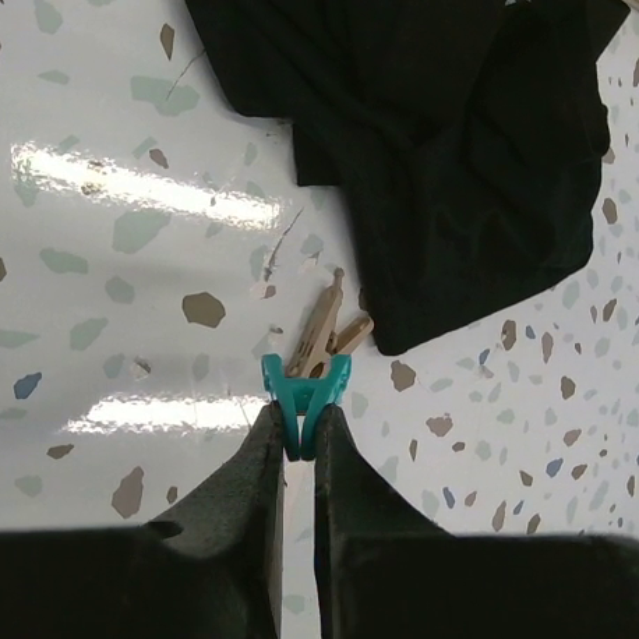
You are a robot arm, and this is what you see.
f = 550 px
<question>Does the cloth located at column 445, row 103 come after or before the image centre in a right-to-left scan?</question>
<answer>before</answer>
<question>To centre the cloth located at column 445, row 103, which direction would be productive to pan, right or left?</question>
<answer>right</answer>
